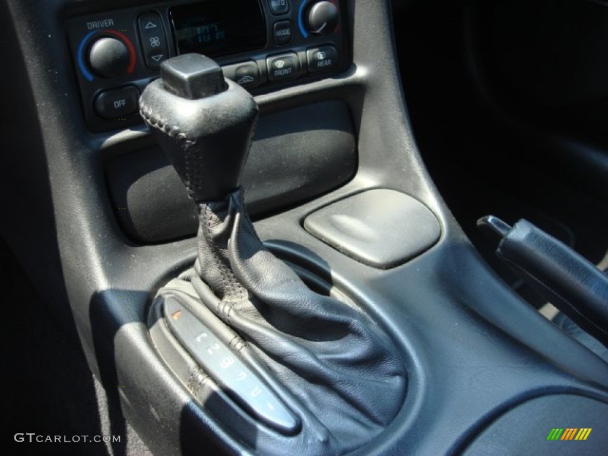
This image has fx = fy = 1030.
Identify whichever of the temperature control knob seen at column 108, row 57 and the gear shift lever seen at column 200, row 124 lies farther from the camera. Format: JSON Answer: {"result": "temperature control knob"}
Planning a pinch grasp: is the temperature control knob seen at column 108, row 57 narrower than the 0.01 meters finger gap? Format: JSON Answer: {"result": false}
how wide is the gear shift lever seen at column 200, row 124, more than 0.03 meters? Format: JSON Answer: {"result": true}
